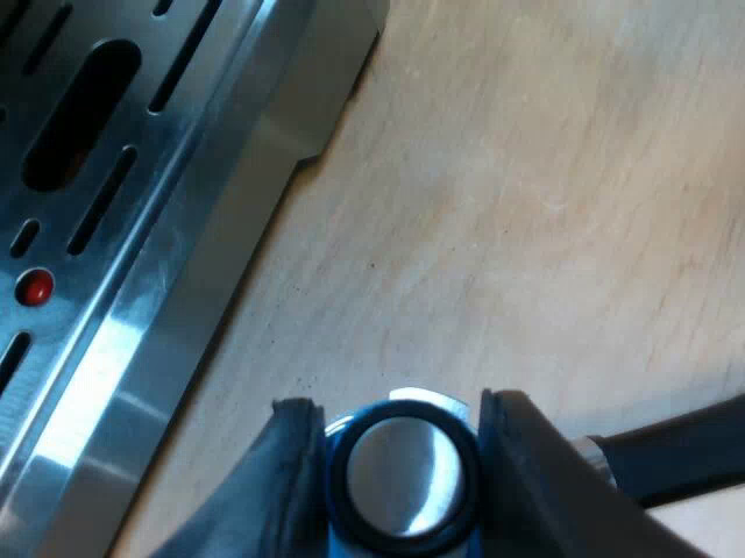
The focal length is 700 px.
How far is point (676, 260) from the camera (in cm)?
23.5
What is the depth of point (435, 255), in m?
0.243
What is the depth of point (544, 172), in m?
0.250
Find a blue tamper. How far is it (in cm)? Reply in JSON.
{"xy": [401, 487], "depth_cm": 10.5}
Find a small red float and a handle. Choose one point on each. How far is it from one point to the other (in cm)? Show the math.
Small red float: at (35, 287), depth ≈ 19.0 cm
Handle: at (681, 450), depth ≈ 18.6 cm
Gap across the image ≈ 17.6 cm
Depth gap = 19.0 − 18.6 = 0.4 cm
Straight-line distance = √(gap across the image² + depth gap²) = √(17.6² + 0.4²) = 17.6 cm
